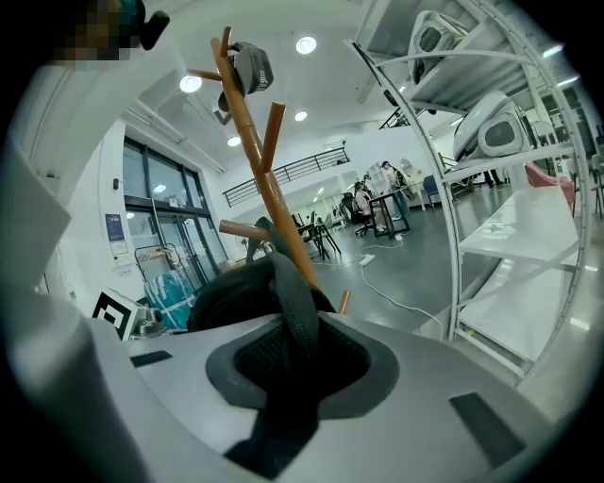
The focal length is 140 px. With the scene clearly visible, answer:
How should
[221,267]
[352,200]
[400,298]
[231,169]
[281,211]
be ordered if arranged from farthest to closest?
[231,169] → [221,267] → [352,200] → [400,298] → [281,211]

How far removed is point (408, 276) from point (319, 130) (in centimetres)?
693.0

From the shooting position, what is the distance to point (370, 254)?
6.503ft

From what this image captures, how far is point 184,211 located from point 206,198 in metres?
1.387

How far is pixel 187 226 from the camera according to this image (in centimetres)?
334.2

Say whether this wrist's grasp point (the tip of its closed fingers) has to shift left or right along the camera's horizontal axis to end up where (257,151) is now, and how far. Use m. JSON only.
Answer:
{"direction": "left", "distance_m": 0.067}

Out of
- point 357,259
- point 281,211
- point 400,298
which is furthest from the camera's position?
point 357,259

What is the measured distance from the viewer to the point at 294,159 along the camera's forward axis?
18.391ft

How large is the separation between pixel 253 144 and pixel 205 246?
472.4 cm

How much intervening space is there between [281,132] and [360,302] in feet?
21.494

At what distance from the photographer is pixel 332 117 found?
496.5 cm

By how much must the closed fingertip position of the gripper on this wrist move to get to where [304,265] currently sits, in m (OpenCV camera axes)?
(0.006, -0.015, 0.111)

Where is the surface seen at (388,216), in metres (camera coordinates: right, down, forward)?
(1.556, -0.457, 2.410)

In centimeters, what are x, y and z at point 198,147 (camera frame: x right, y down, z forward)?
(-361.5, -317.7, 362.9)

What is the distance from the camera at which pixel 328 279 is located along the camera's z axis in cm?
180.5

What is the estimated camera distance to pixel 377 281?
4.181 feet

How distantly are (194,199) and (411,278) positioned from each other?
575.0 centimetres

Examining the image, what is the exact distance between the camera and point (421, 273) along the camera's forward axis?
1.038 m

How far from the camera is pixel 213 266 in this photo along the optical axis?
390.0cm

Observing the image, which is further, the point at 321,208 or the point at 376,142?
the point at 321,208

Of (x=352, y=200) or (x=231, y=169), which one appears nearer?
(x=352, y=200)

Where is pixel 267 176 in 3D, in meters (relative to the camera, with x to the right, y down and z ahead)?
(-0.056, -0.096, 0.199)

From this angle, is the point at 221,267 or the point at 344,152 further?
the point at 344,152

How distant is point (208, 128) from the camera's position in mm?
3285

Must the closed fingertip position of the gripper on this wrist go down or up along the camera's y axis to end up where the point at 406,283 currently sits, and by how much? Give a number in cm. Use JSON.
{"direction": "down", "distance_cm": 30.9}

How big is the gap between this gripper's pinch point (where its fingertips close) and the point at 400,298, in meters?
1.149

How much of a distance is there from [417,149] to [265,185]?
14.805 feet
